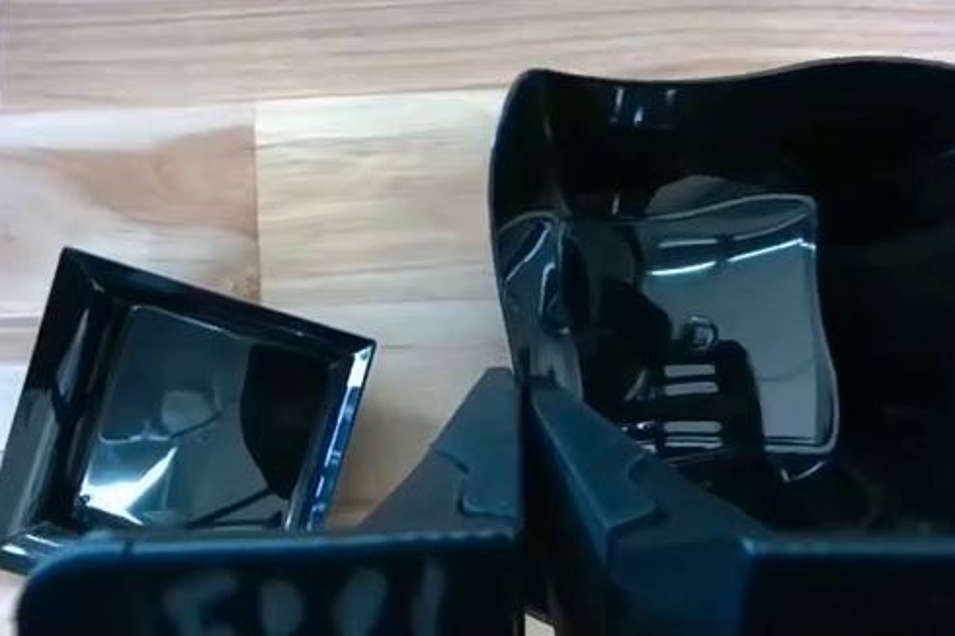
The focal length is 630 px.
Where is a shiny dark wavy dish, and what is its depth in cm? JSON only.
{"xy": [766, 227], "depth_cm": 13.0}
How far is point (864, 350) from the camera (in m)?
0.13
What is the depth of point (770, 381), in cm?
13.0
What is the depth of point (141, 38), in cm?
13.4
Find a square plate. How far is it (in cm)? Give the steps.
Pixel: (180, 432)
Edge pixels: (20, 403), (331, 497)
Size in pixels = √((331 − 20)² + (497 − 403)²) = 325 px
Physical size ≈ 6.2 cm
Distance from the camera = focal length × physical size ÷ size in pixels = 630 × 6.2 ÷ 325 = 12.0 cm
